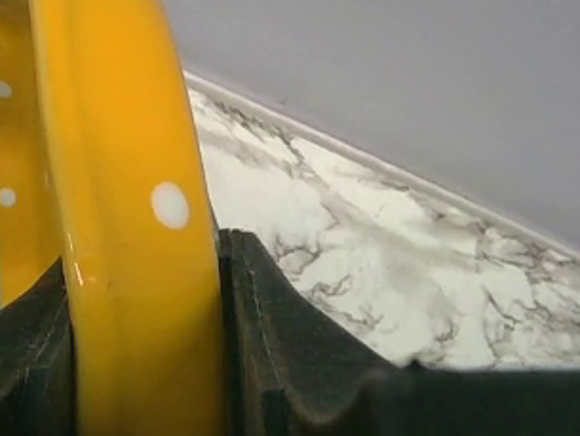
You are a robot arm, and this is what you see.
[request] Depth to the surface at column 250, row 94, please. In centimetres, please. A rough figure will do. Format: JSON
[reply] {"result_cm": 50}
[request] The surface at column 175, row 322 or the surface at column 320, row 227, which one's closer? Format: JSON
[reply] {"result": "surface at column 175, row 322"}
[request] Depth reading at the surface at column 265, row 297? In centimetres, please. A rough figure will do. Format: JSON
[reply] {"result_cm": 11}
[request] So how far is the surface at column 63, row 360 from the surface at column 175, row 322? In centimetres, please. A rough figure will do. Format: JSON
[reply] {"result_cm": 2}
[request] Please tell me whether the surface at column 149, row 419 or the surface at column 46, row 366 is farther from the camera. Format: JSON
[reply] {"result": "surface at column 149, row 419"}
